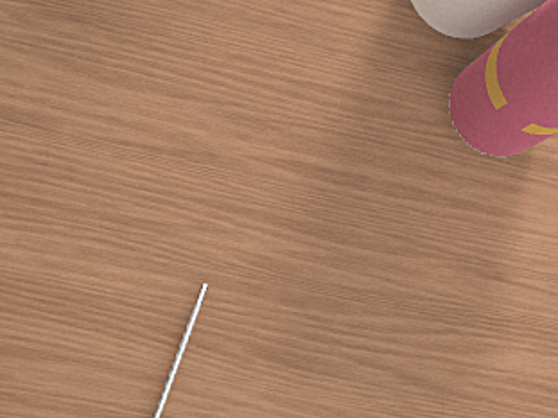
I need to know if the spot at <22, 140> is closer than 80cm to the camera. Yes.
What depth would a depth sensor at the camera report for the spot at <311, 250>, in cm? 39.9
Say the depth of the spot at <201, 399>. Measure in cm. 37.5
Distance of the spot at <156, 45> relative to the spot at <60, 332>, in cm? 15.1
Tell me the distance between the camera and the spot at <56, 356>. Measure in cm. 36.5
Roughly how far is the spot at <22, 140> from the spot at <201, 399> in the actual scene, in cm? 15.2
